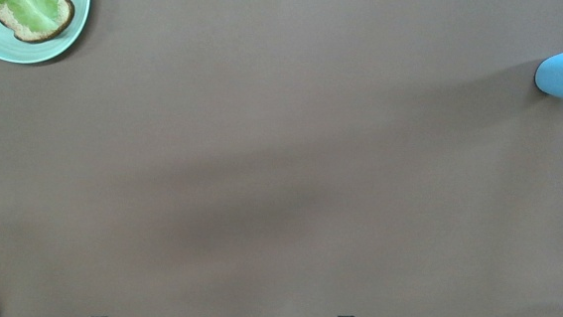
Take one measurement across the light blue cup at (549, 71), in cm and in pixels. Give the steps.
Physical size ≈ 5.3 cm
Edges: (549, 58), (549, 93)
Size in the image = 93 - 58 = 35 px
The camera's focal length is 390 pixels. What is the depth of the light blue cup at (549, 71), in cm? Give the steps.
Depth = focal length * physical size / size in the image = 390 * 5.3 / 35 = 59.1 cm
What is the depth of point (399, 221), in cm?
64.3
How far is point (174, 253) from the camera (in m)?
0.65
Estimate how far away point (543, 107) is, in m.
0.60
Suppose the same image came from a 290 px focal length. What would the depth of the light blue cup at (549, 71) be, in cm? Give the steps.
Depth = focal length * physical size / size in the image = 290 * 5.3 / 35 = 43.9 cm
